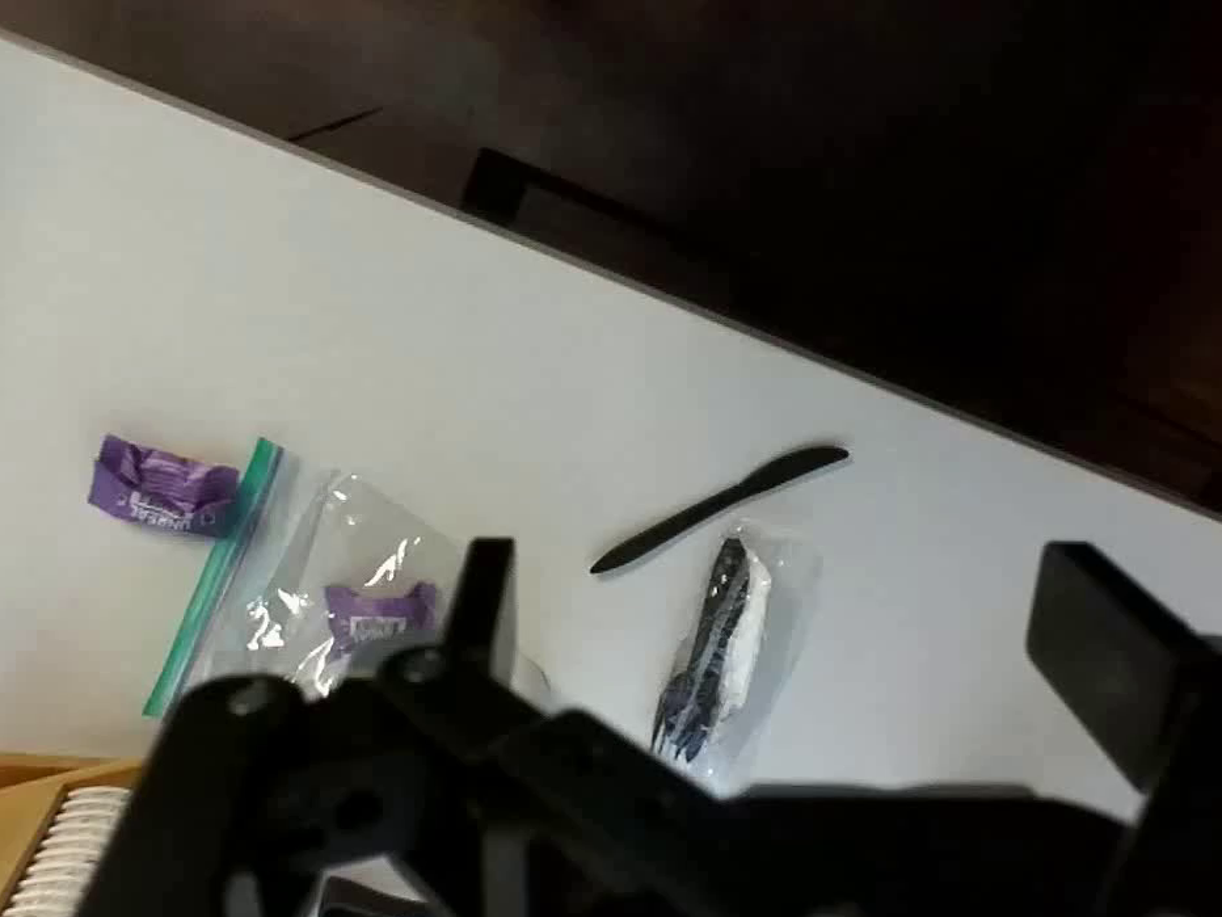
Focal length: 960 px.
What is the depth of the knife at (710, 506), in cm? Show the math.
True span ≈ 15.4 cm
Edge pixels: (595, 562), (836, 446)
Apparent span = sqrt((836 - 595)^2 + (562 - 446)^2) = 267 px
Distance = focal length * true span / apparent span = 960 * 15.4 / 267 = 55.4 cm
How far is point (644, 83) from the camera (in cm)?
131.0
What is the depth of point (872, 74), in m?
1.337
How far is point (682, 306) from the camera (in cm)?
51.5
